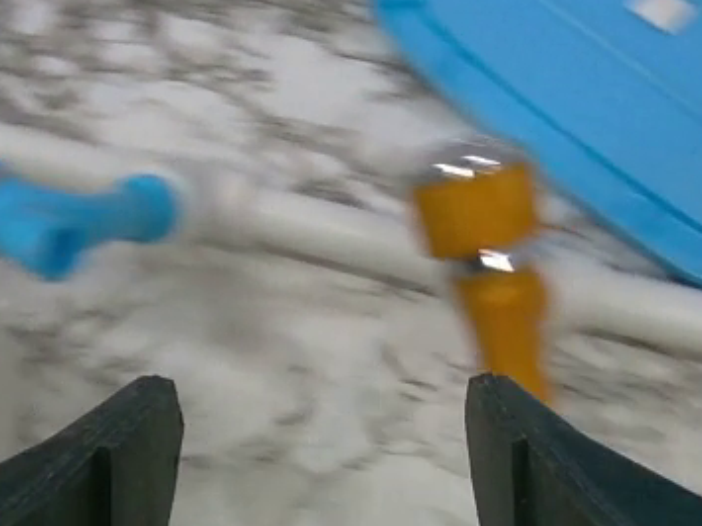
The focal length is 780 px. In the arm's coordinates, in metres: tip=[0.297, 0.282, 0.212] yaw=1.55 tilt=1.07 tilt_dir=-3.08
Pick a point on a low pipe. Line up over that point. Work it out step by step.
Low pipe: pixel (311, 234)
Where the gripper would land: (410, 424)
Offset right in the picture ≈ -0.039 m
Offset up in the picture ≈ 0.080 m
Picture right, in the arm's axes = (cos(yaw), sin(yaw)) = (cos(1.55), sin(1.55)) = (0.021, 1.000)
Picture up, in the arm's axes = (-sin(yaw), cos(yaw)) = (-1.000, 0.021)
Move = offset right * picture right + offset up * picture up = -0.039 * (0.021, 1.000) + 0.080 * (-1.000, 0.021) = (-0.081, -0.037) m
Target = tip + move = (0.297, 0.282) + (-0.081, -0.037) = (0.216, 0.245) m
Length of the move = sqrt((-0.081)^2 + (-0.037)^2) = 0.089 m
Lined up to begin with (within 0.02 m)? 0.089 >= 0.02, so no
